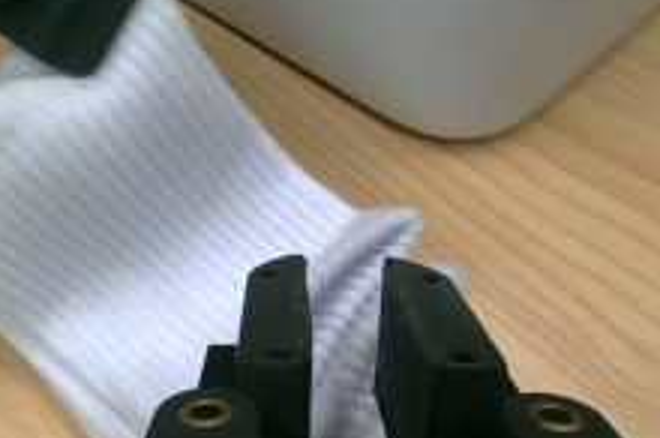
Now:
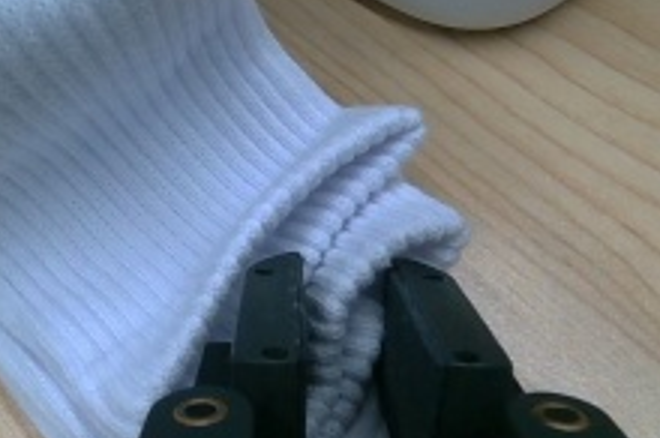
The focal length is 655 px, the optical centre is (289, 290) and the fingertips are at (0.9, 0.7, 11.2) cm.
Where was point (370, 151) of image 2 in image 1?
[377, 238]
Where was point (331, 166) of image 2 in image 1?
[349, 256]
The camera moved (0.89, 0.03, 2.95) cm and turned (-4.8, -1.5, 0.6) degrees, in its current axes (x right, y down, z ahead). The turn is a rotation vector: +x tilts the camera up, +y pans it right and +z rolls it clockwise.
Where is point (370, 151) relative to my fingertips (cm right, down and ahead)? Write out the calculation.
In image 1: (377, 238)
Lens distortion: small
Corrected for the turn = (377, 238) rotated by (4.8, 1.5, -0.6) degrees = (395, 181)
Shift in y = 181 − 151 = 30 px
Pixels from centre = 181 − 290 = -109 px
Depth = (focal length × move down − pixels from centre × move ahead) ÷ shift = (655 × 0.03 − (-109) × 2.95) ÷ 30 = (19.65 − (-321.55)) ÷ 30 = 341.2 ÷ 30 = 11.4 cm
Right of the camera = (x − centre x) × depth ÷ focal length = (370 − 289) × 11.4 ÷ 655 = 1.4 cm
Down from the camera = (y − centre y) × depth ÷ focal length = (151 − 290) × 11.4 ÷ 655 = -2.4 cm
Offset = (right, down, depth) − fingertips = (1.4, -2.4, 11.4) − (0.9, 0.7, 11.2) = (0.5, -3.1, 0.2) cm
Is that point where the fingertips would close? no
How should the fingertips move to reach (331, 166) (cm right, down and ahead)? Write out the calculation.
In image 1: (349, 256)
Lens distortion: small
Corrected for the turn = (349, 256) rotated by (4.8, 1.5, -0.6) degrees = (366, 200)
Shift in x = 366 − 331 = 35 px
Pixels from centre = 366 − 289 = 77 px
Depth = (focal length × move right − pixels from centre × move ahead) ÷ shift = (655 × 0.89 − 77 × 2.95) ÷ 35 = (582.95 − 227.15) ÷ 35 = 355.8 ÷ 35 = 10.2 cm
Right of the camera = (x − centre x) × depth ÷ focal length = (331 − 289) × 10.2 ÷ 655 = 0.7 cm
Down from the camera = (y − centre y) × depth ÷ focal length = (166 − 290) × 10.2 ÷ 655 = -1.9 cm
Offset = (right, down, depth) − fingertips = (0.7, -1.9, 10.2) − (0.9, 0.7, 11.2) = (-0.2, -2.6, -1.0) cm
Is that point where the fingertips would close? no
